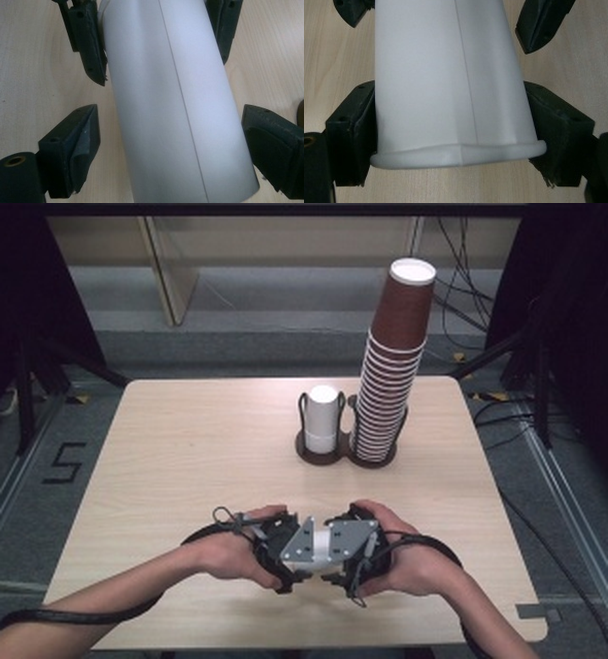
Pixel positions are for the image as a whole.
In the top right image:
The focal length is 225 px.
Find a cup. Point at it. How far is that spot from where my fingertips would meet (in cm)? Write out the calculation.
Where the fingertips would meet: at (448, 94), depth ~ 11.4 cm
Cup: at (443, 59), depth ~ 6.7 cm
Forward = object depth - fingertip depth = 6.7 - 11.4 = -4.7 cm
Right of the fingertips ~ -0.5 cm
Down from the fingertips ~ -1.4 cm
Distance = sqrt(forward**2 + right**2 + down**2) = sqrt((-4.7)**2 + (-0.5)**2 + (-1.4)**2) = 4.9 cm
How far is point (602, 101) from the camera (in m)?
0.14
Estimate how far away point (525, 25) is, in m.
0.10
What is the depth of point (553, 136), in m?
0.07
